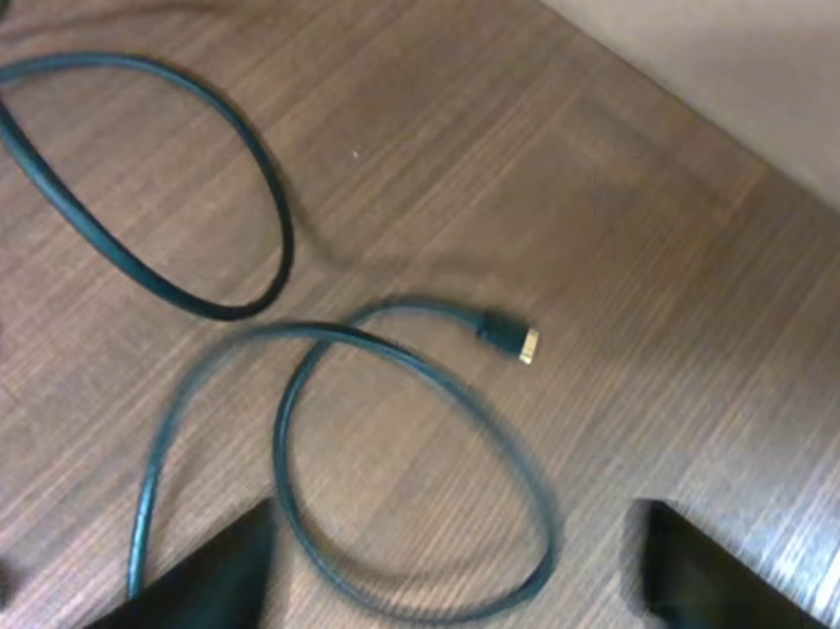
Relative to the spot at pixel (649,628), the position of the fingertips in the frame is higher.
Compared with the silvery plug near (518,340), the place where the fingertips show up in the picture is lower.
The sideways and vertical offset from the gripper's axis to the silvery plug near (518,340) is 22mm to the right and 56mm down.
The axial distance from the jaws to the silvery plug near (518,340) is 172mm.
